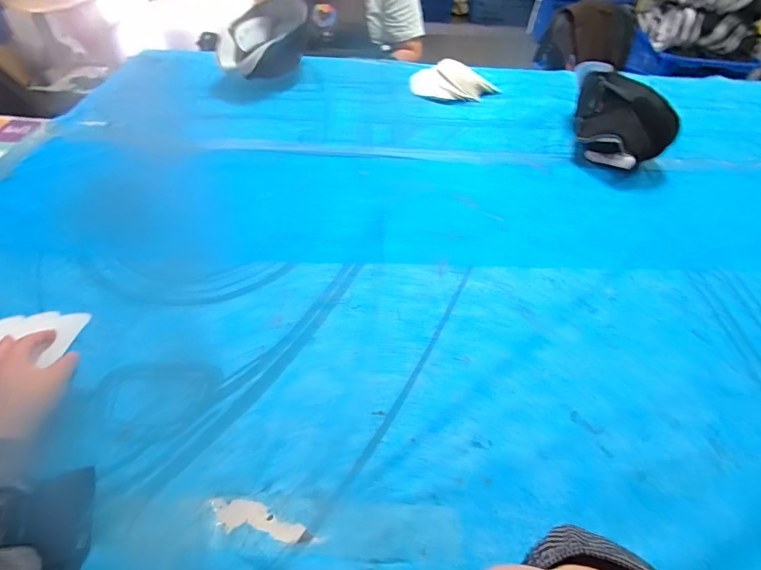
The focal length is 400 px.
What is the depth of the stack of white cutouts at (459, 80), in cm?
104.2
